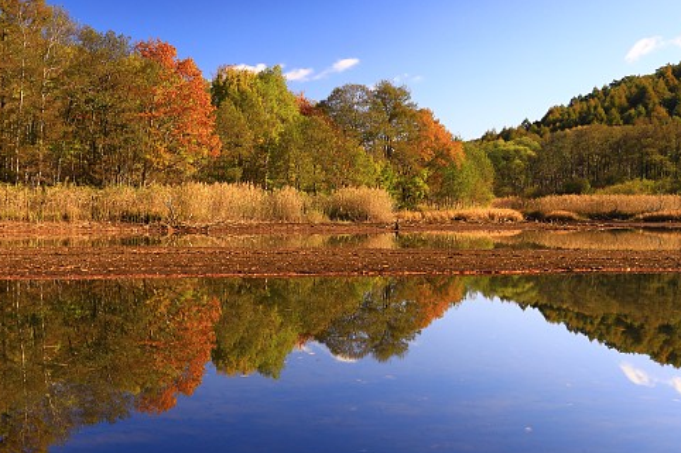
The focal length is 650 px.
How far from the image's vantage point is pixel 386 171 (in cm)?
6431

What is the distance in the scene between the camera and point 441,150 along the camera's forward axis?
80203 millimetres

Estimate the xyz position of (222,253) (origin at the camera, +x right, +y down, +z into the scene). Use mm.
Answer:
(-4397, 999, 23705)

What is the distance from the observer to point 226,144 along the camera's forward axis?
56.4 meters

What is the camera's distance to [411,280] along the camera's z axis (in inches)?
754

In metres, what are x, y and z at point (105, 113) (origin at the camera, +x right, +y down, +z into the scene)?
(-16.33, -7.84, 43.81)

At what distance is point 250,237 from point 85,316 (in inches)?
854

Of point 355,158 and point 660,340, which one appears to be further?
point 355,158

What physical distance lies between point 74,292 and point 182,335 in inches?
195

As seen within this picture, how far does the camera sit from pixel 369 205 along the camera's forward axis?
4666cm

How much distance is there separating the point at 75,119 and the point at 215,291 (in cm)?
3465

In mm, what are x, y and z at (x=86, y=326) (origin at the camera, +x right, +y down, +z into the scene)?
(-4438, 1755, 10979)

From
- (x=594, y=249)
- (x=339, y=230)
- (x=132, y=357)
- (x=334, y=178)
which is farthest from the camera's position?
(x=334, y=178)

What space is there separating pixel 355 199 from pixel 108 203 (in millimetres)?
17645

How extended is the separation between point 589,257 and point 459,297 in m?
11.4

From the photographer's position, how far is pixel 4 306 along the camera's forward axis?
12.5 m

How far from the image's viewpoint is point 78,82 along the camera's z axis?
43.9m

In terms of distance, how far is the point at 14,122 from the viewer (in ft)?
135

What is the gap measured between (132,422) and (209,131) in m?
44.2

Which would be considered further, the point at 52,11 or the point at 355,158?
the point at 355,158

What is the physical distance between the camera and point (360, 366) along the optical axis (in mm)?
9620

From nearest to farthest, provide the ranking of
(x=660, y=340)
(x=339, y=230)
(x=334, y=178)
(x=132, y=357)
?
(x=132, y=357)
(x=660, y=340)
(x=339, y=230)
(x=334, y=178)

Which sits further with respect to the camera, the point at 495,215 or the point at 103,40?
the point at 495,215
